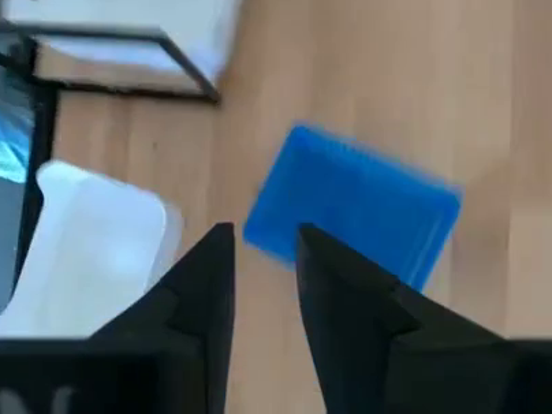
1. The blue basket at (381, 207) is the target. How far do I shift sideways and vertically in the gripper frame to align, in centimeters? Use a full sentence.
To line the gripper up with the blue basket at (381, 207) in its own frame, it should move 13.7 cm to the right and 12.6 cm down.
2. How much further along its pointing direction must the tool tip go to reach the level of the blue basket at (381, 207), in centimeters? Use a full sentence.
The approach-axis offset between the TCP and the blue basket at (381, 207) is 28.1 cm.
